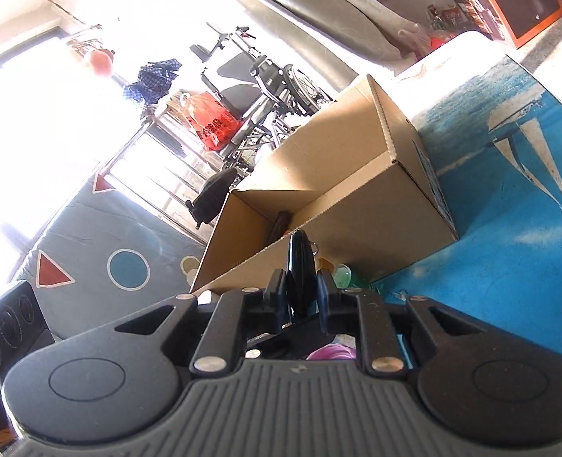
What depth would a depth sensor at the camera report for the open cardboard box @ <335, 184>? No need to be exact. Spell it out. four hundred eighty-two millimetres
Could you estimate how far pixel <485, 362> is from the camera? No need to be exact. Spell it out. fifty-one millimetres
